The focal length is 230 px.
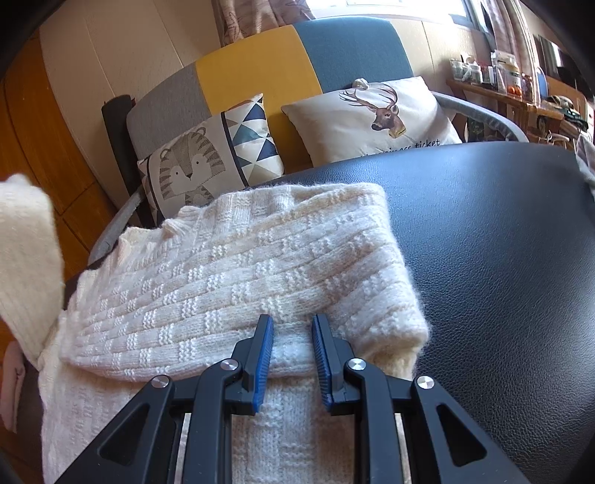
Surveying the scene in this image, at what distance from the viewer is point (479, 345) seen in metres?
0.093

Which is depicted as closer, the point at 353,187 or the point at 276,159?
the point at 353,187

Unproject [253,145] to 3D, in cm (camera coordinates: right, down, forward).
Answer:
(-11.8, -33.5, 60.5)

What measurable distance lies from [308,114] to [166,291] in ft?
2.000

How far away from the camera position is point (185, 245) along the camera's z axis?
0.208 metres

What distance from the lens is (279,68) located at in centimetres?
55.7

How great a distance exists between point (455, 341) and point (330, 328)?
0.247 ft

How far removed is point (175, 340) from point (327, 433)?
0.106 metres

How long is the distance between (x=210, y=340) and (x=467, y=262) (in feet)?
0.589

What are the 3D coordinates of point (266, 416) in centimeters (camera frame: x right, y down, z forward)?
(-1.3, 7.7, 9.4)

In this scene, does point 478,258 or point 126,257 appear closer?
point 478,258

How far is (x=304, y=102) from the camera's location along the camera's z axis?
1.850ft

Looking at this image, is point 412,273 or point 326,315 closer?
point 326,315

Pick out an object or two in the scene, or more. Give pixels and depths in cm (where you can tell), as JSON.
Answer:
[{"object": "cluttered wooden shelf", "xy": [521, 97]}, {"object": "tiger cushion", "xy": [193, 164], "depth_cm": 62.2}, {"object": "cream knit sweater", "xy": [231, 268], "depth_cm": 16.3}, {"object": "deer cushion", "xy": [376, 115], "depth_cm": 51.2}, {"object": "sofa", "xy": [335, 48]}]

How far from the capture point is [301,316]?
122 millimetres

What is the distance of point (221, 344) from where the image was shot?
0.120 metres

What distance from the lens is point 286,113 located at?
611mm

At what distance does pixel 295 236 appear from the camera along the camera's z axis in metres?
0.163
